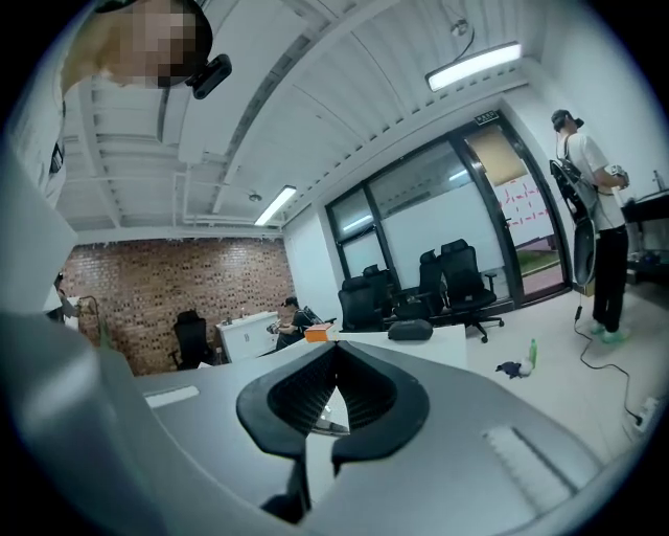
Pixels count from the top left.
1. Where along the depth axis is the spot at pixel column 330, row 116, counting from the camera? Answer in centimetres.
150.8 centimetres.
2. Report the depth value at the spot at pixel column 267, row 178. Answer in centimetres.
It's 228.6 centimetres away.
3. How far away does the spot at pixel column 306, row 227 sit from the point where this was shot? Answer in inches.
It's roughly 128.7 inches from the lens.
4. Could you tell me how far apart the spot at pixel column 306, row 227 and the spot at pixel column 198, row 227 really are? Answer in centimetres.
Approximately 213.5 centimetres.
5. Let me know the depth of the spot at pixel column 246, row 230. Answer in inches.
Roughly 120.5 inches from the viewpoint.
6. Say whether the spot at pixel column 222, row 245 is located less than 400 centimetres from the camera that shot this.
yes
